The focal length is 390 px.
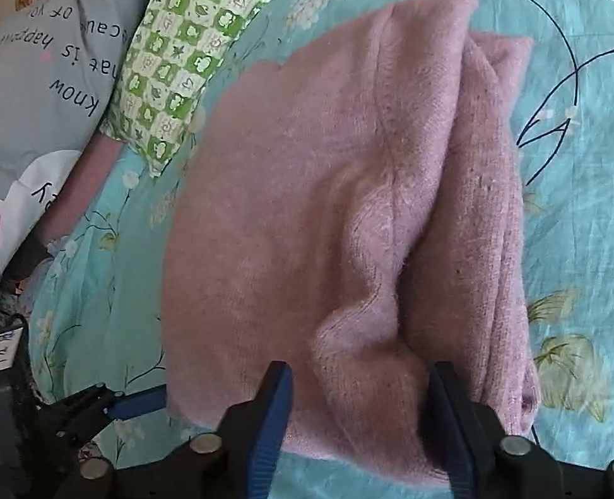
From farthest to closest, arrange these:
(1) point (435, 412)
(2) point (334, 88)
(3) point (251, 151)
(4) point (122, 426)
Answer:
(4) point (122, 426), (3) point (251, 151), (2) point (334, 88), (1) point (435, 412)

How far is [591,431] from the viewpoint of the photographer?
116 millimetres

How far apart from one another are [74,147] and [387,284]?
0.582 meters

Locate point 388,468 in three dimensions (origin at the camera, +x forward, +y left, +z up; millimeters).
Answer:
(105, -24, -67)

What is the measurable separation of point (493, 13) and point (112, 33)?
57.6cm

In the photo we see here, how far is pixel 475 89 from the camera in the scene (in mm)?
155

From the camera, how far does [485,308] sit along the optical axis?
11.5cm

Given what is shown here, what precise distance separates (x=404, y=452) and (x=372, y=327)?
0.045 meters

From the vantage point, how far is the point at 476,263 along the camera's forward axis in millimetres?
123

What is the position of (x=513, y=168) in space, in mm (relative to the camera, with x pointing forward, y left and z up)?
(134, -79, 33)

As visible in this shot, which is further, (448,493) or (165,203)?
(165,203)

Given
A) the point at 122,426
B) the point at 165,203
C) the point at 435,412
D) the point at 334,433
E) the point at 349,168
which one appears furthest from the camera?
the point at 165,203

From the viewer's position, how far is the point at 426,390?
0.368ft

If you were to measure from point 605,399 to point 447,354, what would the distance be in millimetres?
81

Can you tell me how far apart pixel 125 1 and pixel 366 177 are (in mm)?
632

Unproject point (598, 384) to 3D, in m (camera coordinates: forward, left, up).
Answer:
(0.122, -0.120, -0.056)

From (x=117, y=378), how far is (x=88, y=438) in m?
0.173

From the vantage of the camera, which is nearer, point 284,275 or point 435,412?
point 435,412

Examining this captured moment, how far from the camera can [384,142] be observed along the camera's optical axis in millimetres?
168

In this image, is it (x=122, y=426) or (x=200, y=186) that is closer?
(x=200, y=186)

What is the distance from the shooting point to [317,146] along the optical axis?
200 mm

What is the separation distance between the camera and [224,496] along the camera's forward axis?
66 mm

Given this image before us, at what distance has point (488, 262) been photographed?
12.0 centimetres
